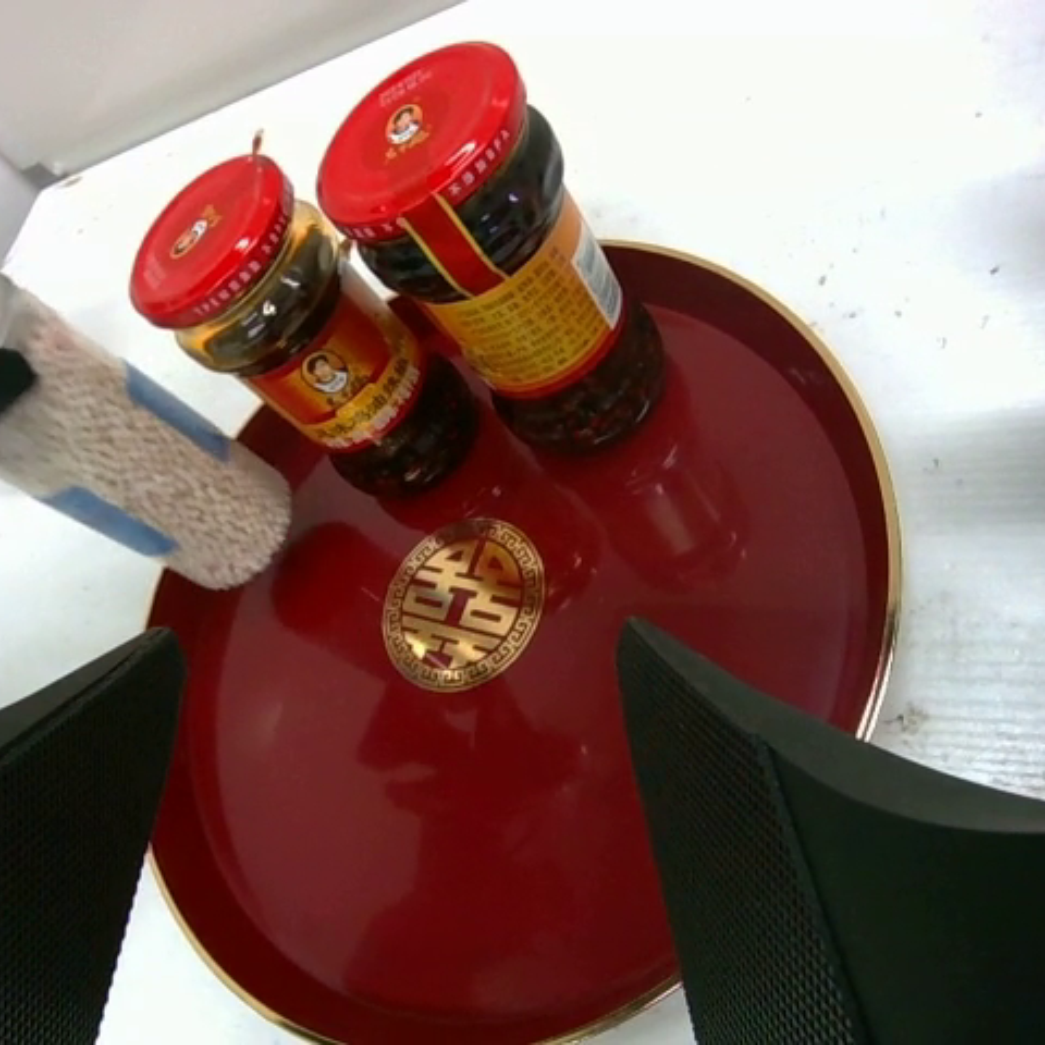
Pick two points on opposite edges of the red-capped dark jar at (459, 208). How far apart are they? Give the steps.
Physical span ≈ 13.9 cm
Opposite edges: (386, 79), (596, 448)
Span in the image = √((596 - 386)² + (448 - 79)²) = 425 px
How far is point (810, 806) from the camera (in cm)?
7.3
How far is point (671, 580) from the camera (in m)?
0.284
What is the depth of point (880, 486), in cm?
23.6
